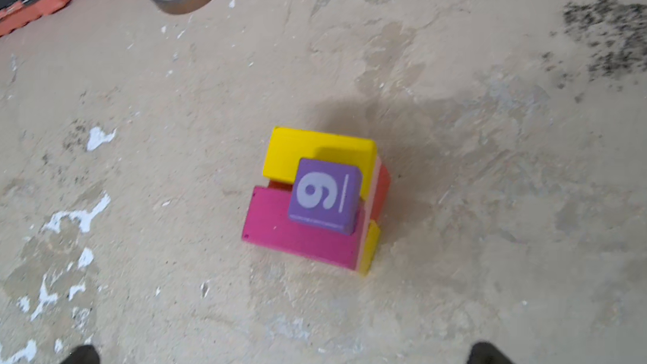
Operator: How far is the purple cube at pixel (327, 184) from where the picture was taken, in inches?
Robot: 7.4 inches or so.
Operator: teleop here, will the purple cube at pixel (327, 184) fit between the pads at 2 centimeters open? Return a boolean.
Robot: false
